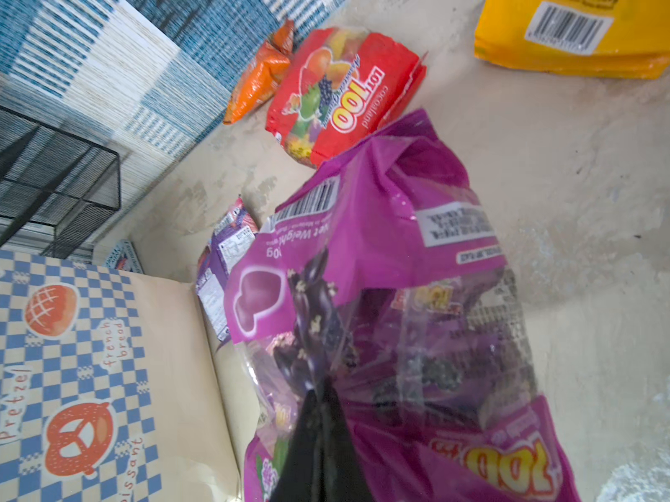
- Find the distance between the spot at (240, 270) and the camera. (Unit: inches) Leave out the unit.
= 5.2
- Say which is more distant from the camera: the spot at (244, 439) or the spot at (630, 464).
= spot at (244, 439)
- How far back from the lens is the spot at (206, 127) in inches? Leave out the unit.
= 22.0
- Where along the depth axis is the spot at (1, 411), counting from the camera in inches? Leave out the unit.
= 8.1
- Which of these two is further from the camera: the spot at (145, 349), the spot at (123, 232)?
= spot at (123, 232)
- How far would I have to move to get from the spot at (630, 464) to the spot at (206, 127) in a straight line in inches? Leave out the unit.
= 26.7
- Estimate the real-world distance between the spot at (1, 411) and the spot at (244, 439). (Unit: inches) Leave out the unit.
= 8.6
